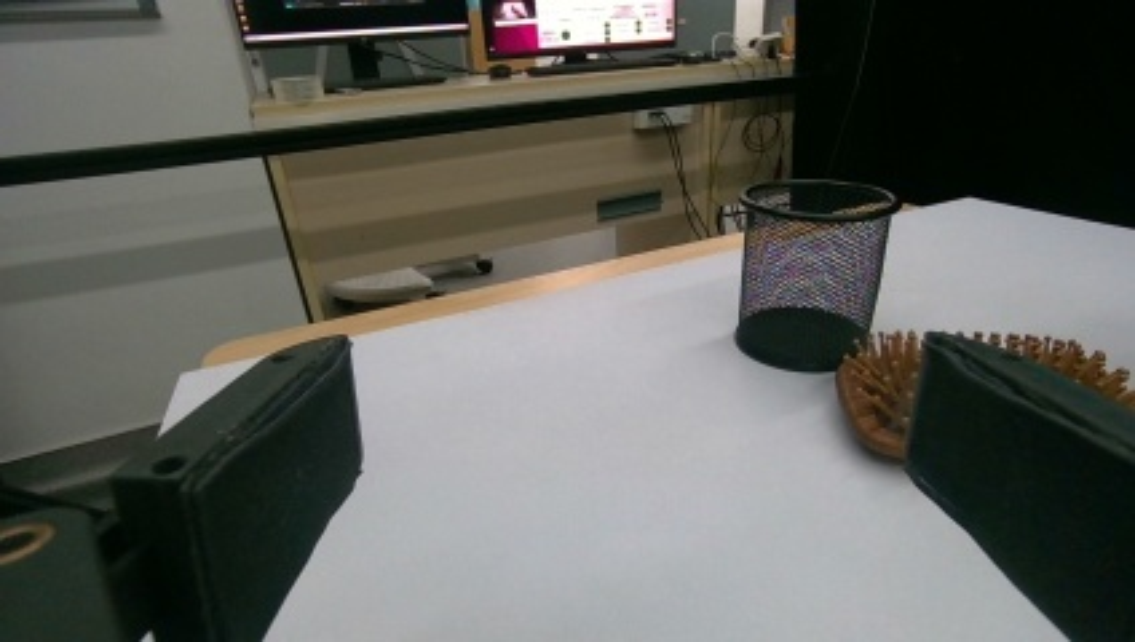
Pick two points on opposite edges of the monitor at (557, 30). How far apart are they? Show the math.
True span ≈ 60.0 cm
Endpoints: (485, 30), (675, 30)
Apparent span = 675 - 485 = 190 px
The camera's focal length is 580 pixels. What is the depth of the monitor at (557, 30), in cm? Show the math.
Depth = focal length * true span / apparent span = 580 * 60.0 / 190 = 183.2 cm
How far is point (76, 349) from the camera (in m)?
1.237
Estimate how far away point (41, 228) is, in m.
1.137
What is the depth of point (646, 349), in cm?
39.4
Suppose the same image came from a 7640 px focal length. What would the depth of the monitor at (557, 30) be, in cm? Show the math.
Depth = focal length * true span / apparent span = 7640 * 60.0 / 190 = 2412.6 cm
